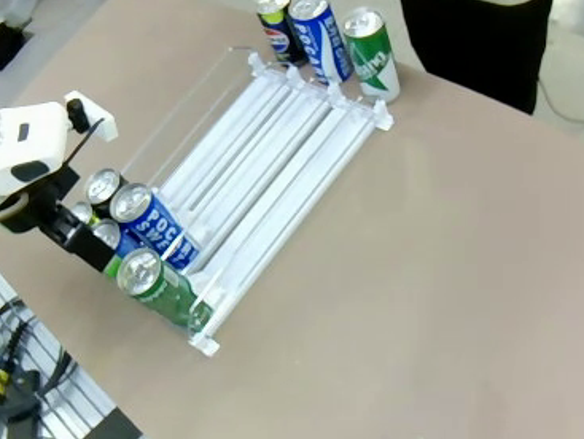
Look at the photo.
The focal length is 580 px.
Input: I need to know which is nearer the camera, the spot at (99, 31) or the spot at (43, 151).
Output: the spot at (43, 151)
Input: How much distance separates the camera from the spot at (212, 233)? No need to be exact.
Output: ~0.74 metres
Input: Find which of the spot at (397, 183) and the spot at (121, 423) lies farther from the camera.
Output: the spot at (121, 423)
